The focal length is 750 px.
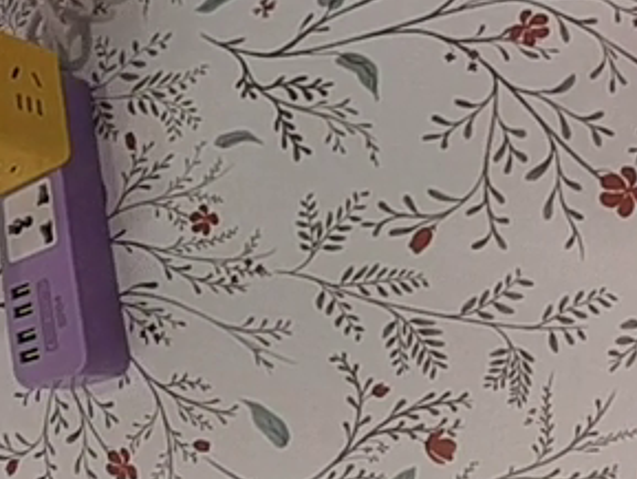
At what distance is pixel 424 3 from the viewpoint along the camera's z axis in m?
0.304

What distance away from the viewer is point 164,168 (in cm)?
35.1

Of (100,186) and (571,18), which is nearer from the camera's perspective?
(571,18)

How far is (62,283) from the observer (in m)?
0.333

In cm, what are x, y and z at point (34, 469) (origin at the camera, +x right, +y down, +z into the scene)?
(-14.7, 12.1, 36.2)

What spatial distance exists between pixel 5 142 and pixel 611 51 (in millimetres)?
250

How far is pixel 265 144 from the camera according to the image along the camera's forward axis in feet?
1.075

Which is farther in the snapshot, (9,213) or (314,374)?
(9,213)

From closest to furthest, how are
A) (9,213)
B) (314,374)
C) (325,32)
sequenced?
(314,374) < (325,32) < (9,213)

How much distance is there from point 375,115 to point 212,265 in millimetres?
97

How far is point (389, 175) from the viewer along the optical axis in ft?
0.988

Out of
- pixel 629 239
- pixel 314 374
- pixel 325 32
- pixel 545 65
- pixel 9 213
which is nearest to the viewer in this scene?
pixel 629 239

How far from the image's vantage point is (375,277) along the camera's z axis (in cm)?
29.7

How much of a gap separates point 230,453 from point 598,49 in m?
0.223

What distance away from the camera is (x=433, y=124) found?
296mm

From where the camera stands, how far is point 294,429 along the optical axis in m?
0.303

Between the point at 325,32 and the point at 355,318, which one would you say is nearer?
the point at 355,318

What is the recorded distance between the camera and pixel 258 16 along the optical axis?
1.117 feet

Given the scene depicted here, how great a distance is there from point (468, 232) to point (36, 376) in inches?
8.13

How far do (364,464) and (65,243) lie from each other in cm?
16.7

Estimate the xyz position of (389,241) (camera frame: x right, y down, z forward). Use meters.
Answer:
(0.028, 0.001, 0.297)

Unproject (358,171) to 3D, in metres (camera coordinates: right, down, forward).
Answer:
(0.016, -0.028, 0.307)

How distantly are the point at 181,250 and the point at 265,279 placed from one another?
0.046m
